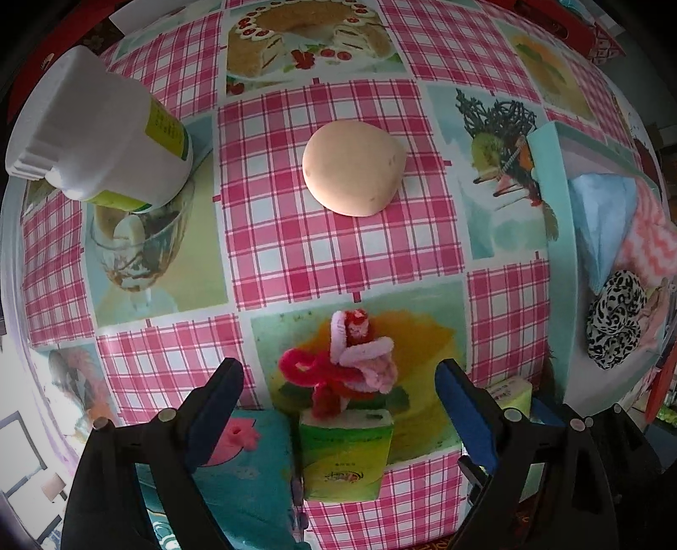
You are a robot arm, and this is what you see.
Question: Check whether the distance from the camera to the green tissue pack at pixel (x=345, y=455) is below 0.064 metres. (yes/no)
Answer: no

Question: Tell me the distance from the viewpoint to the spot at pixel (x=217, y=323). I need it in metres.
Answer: roughly 0.127 metres

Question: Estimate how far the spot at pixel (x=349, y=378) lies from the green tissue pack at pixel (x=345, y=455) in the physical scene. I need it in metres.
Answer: roughly 0.045 metres

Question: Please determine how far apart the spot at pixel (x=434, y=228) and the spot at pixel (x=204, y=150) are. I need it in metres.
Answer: roughly 0.136 metres

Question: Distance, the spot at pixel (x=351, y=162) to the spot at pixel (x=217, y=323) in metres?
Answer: roughly 0.104 metres

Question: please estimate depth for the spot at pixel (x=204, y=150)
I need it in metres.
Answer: roughly 0.119 metres

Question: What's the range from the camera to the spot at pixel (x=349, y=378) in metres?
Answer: roughly 0.110 metres

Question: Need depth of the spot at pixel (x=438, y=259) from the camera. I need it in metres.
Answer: roughly 0.128 metres

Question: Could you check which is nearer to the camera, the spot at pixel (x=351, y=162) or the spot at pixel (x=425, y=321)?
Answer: the spot at pixel (x=351, y=162)

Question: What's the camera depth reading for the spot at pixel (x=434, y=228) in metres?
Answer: roughly 0.127 metres

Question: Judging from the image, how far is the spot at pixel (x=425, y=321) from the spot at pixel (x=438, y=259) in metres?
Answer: roughly 0.033 metres

